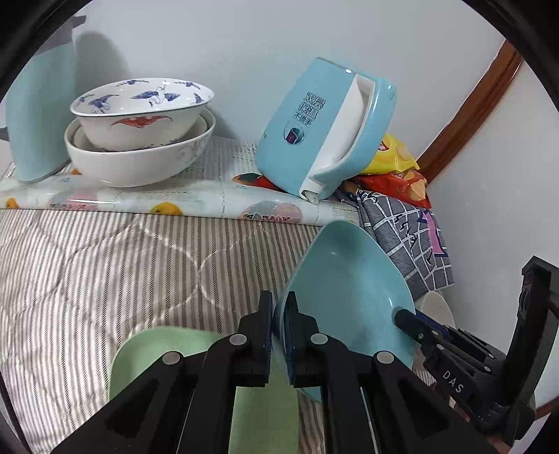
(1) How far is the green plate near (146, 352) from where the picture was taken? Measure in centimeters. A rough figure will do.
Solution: 13 centimeters
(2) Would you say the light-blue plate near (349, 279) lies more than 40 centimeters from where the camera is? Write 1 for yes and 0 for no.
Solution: 0
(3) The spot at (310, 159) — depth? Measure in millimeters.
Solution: 258 millimeters
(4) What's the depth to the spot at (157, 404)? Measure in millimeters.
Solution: 42 millimeters
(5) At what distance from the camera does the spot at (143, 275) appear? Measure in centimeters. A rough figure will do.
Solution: 18 centimeters
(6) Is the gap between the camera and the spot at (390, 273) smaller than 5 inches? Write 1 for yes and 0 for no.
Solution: 0
